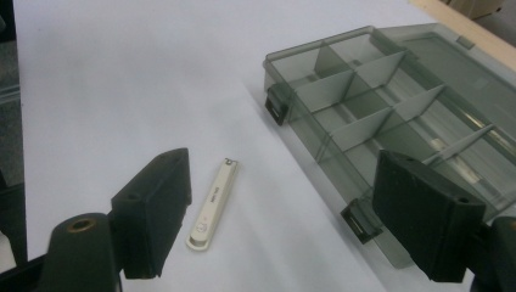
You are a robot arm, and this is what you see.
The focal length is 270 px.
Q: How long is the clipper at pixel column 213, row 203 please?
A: 2.8 inches.
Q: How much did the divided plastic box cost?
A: I can't tell what the box cost from this photo.
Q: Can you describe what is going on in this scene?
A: The view looks down at a white surface from between two dark gripper fingers. A small, pale nail clipper lies on the surface, and to the right is an open, see-through plastic box with dividers and dark latches. The box's compartments look empty.
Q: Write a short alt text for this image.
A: A robot gripper hovers over a white surface with a small nail clipper and a clear plastic compartment box.
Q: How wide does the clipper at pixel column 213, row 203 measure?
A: 0.6 inches.
